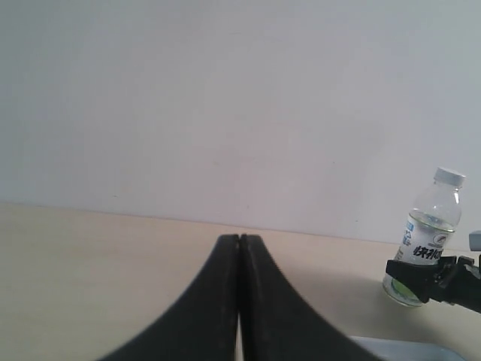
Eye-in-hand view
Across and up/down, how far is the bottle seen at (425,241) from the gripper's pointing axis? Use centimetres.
right 24.0; down 19.2
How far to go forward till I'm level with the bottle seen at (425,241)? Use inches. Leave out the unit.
12.5
